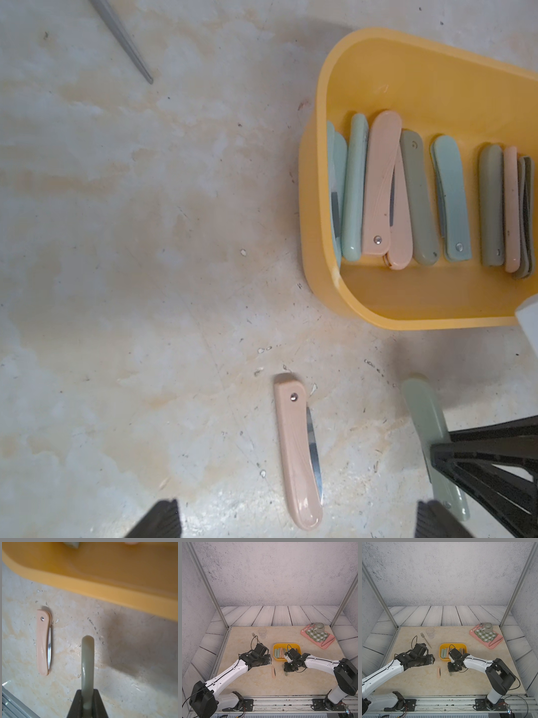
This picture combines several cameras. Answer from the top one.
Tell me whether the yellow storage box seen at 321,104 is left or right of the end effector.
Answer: right
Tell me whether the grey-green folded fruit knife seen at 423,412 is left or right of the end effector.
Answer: right
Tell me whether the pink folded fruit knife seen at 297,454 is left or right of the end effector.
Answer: right
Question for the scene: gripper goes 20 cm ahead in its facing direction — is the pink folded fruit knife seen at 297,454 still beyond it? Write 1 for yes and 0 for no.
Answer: 0
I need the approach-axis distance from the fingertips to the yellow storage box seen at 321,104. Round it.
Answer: 15 cm
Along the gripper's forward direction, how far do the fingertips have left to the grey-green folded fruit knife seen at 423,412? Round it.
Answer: 12 cm
